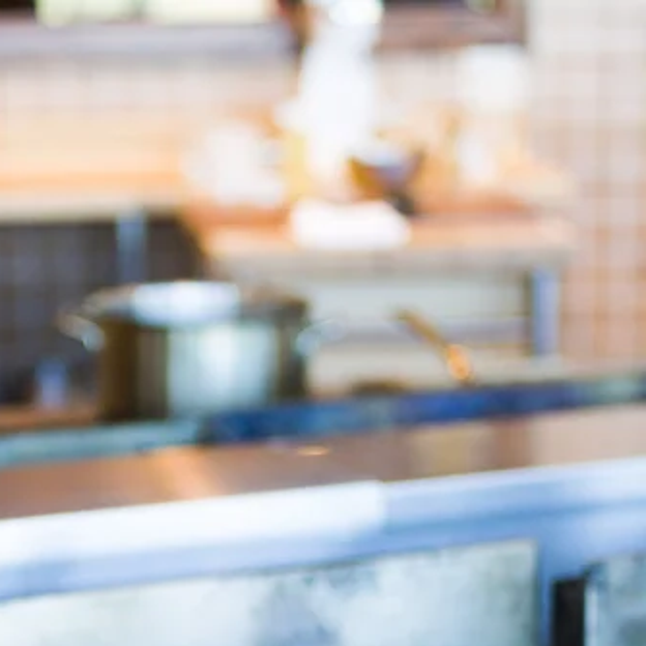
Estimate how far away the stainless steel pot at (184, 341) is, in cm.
343.1
